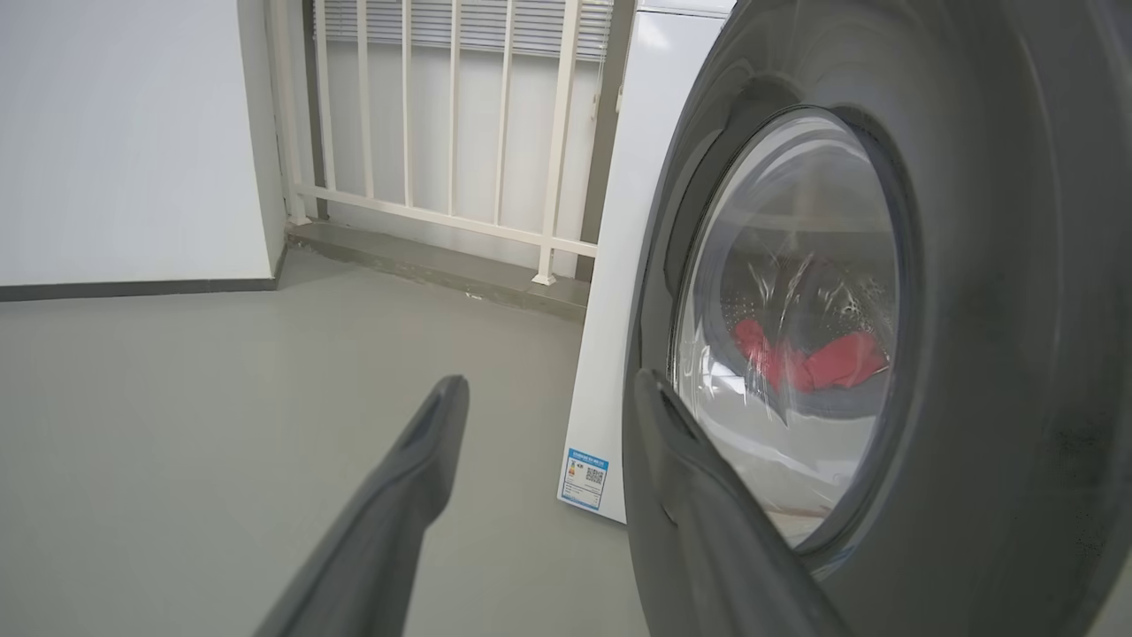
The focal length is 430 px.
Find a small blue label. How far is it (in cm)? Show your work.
Location: (584, 479)
Endpoints: (563, 476), (604, 484)
Apparent span = sqrt((604 - 563)^2 + (484 - 476)^2) = 42 px
Real span: about 6.4 cm
Depth = focal length * real span / apparent span = 430 * 6.4 / 42 = 65.5 cm
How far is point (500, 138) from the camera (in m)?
1.15
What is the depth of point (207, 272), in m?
1.19
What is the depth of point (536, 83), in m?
1.10
